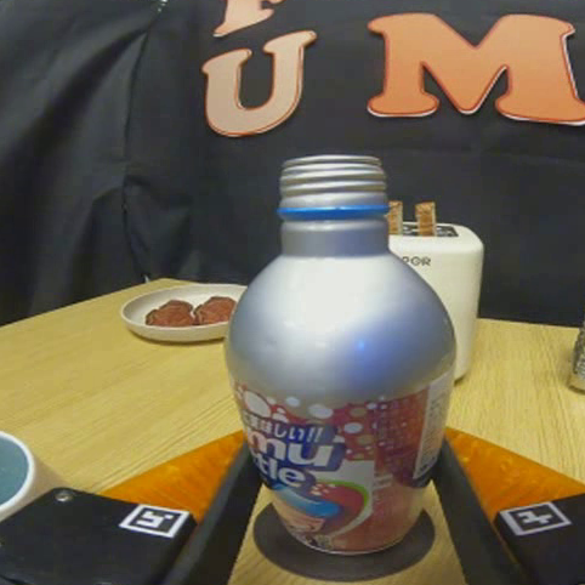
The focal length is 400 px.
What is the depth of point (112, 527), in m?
0.065
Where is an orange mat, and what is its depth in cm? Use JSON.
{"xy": [520, 477], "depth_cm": 10.0}
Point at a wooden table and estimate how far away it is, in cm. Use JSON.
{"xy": [83, 392], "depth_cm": 33.2}
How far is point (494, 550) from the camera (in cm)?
6.7
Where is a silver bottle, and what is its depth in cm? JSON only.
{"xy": [340, 380], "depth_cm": 9.1}
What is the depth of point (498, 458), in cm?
11.5
